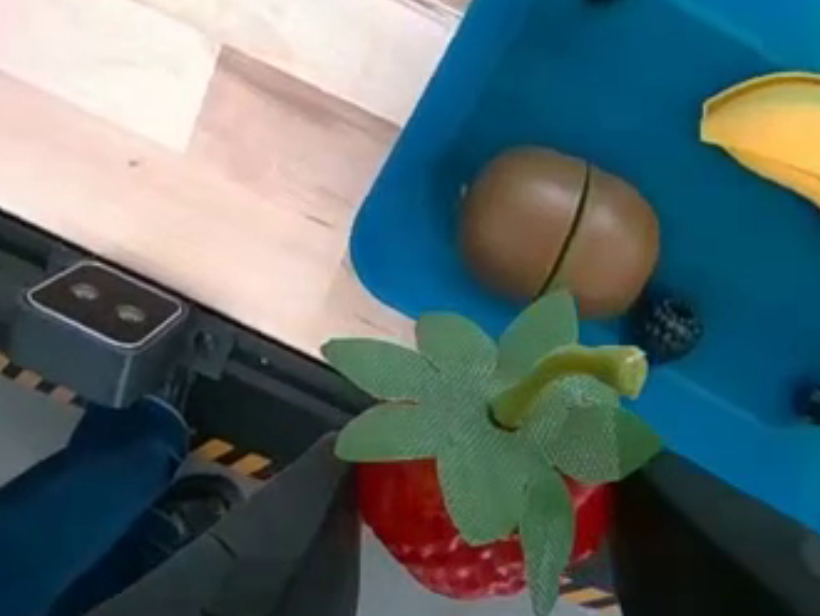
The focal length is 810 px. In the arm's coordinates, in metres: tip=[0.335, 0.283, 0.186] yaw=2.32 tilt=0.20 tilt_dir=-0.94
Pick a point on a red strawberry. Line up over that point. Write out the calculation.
Red strawberry: pixel (468, 572)
Spot straight below the gripper: (494, 461)
Error right in the image ≈ -0.001 m
Error up in the image ≈ -0.004 m
Image right, in the arm's axes = (cos(yaw), sin(yaw)) = (cos(2.32), sin(2.32)) = (-0.681, 0.732)
Image up, in the arm's axes = (-sin(yaw), cos(yaw)) = (-0.732, -0.681)
Move = error right × image right + error up × image up = -0.001 × (-0.681, 0.732) + (-0.004) × (-0.732, -0.681) = (0.004, 0.002) m
Target = tip + move = (0.335, 0.283) + (0.004, 0.002) = (0.339, 0.285) m
Distance to move = √(0.004² + 0.002²) = 0.004 m
Lined up before moving (within 0.02 m)? 0.004 < 0.02, so yes
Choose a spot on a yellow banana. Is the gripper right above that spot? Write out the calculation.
Yellow banana: pixel (801, 125)
Spot straight below the gripper: (494, 461)
Error right in the image ≈ 0.072 m
Error up in the image ≈ 0.032 m
Image right, in the arm's axes = (cos(yaw), sin(yaw)) = (cos(2.32), sin(2.32)) = (-0.681, 0.732)
Image up, in the arm's axes = (-sin(yaw), cos(yaw)) = (-0.732, -0.681)
Move = error right × image right + error up × image up = 0.072 × (-0.681, 0.732) + 0.032 × (-0.732, -0.681) = (-0.072, 0.031) m
Target = tip + move = (0.335, 0.283) + (-0.072, 0.031) = (0.263, 0.314) m
Distance to move = √((-0.072)² + 0.031²) = 0.078 m
Lined up (within 0.02 m)? 0.078 ≥ 0.02, so no
